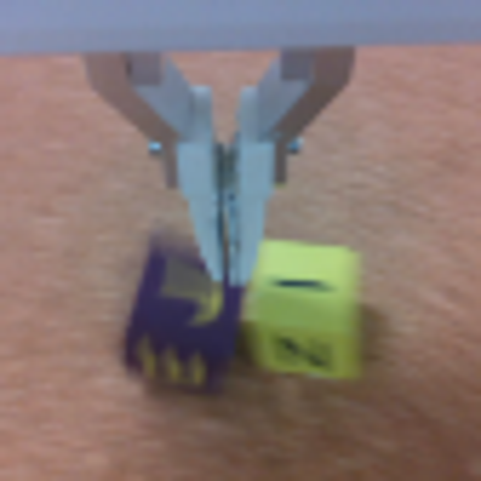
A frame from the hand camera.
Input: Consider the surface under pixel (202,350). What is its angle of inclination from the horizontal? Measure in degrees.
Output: 60
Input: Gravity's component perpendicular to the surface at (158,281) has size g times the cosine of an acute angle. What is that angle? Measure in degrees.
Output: 18
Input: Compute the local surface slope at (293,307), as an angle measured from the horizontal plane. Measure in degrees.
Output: 16
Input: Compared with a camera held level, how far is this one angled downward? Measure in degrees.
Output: 52
